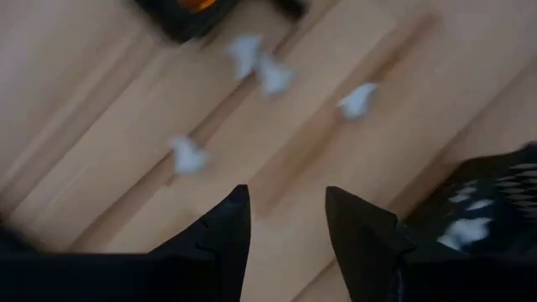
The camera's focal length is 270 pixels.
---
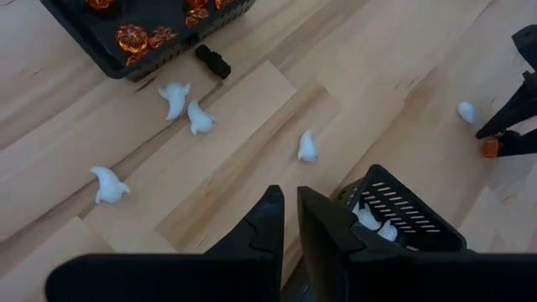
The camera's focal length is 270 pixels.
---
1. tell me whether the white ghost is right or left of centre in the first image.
Right
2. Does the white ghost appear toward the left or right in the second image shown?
Left
